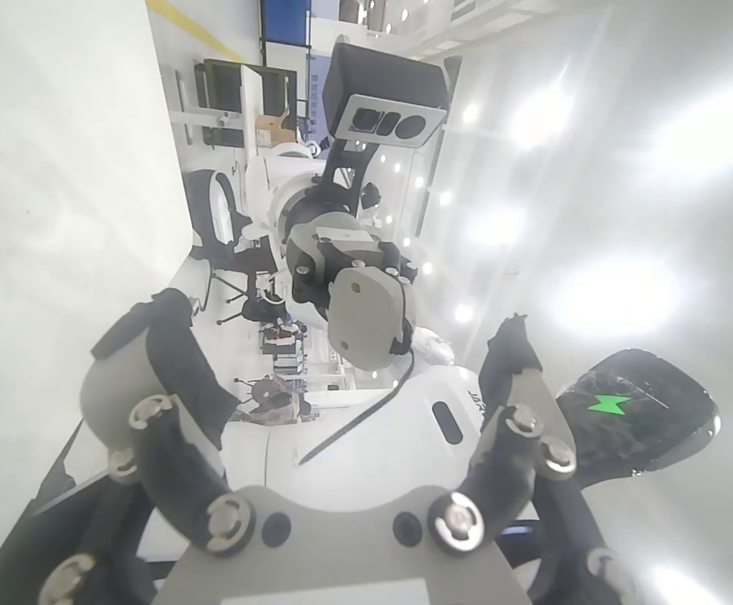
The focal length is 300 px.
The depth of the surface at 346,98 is 16cm.
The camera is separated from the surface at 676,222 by 354cm.
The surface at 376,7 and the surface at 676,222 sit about 556cm from each other.
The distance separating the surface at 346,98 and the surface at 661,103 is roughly 509cm.
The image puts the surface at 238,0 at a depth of 386cm.
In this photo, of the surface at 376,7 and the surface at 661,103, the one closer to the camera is the surface at 661,103.
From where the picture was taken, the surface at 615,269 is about 401cm away.
